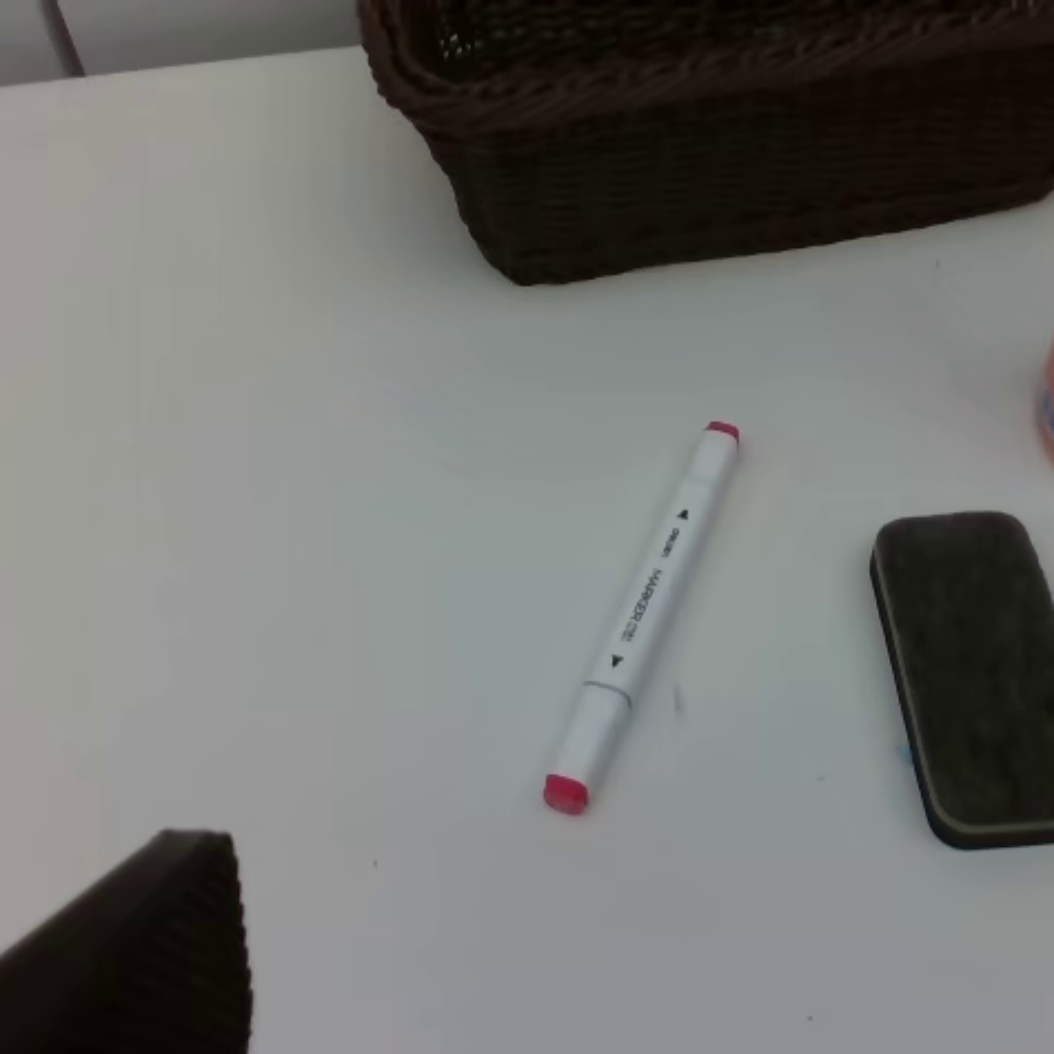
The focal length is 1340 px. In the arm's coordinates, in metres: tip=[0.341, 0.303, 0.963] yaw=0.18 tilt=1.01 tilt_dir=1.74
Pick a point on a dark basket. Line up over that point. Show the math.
Dark basket: at (609, 134)
Spot straight below the gripper: below the picture
Error right in the picture ≈ -0.006 m
Error up in the picture ≈ 0.351 m
Picture right, in the arm's axes = (cos(yaw), sin(yaw)) = (cos(0.18), sin(0.18)) = (0.984, 0.179)
Picture up, in the arm's axes = (-sin(yaw), cos(yaw)) = (-0.179, 0.984)
Move = error right × picture right + error up × picture up = -0.006 × (0.984, 0.179) + 0.351 × (-0.179, 0.984) = (-0.069, 0.344) m
Goal = tip + move = (0.341, 0.303) + (-0.069, 0.344) = (0.272, 0.647) m
Length of the move = √((-0.069)² + 0.344²) = 0.351 m
Lined up to begin with (within 0.02 m)? 0.351 ≥ 0.02, so no
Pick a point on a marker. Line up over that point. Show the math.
Marker: at (633, 642)
Spot straight below the gripper: below the picture
Error right in the picture ≈ 0.002 m
Error up in the picture ≈ 0.180 m
Picture right, in the arm's axes = (cos(yaw), sin(yaw)) = (cos(0.18), sin(0.18)) = (0.984, 0.179)
Picture up, in the arm's axes = (-sin(yaw), cos(yaw)) = (-0.179, 0.984)
Move = error right × picture right + error up × picture up = 0.002 × (0.984, 0.179) + 0.180 × (-0.179, 0.984) = (-0.030, 0.177) m
Goal = tip + move = (0.341, 0.303) + (-0.030, 0.177) = (0.311, 0.480) m
Length of the move = √((-0.030)² + 0.177²) = 0.180 m
Lined up to begin with (within 0.02 m)? 0.180 ≥ 0.02, so no
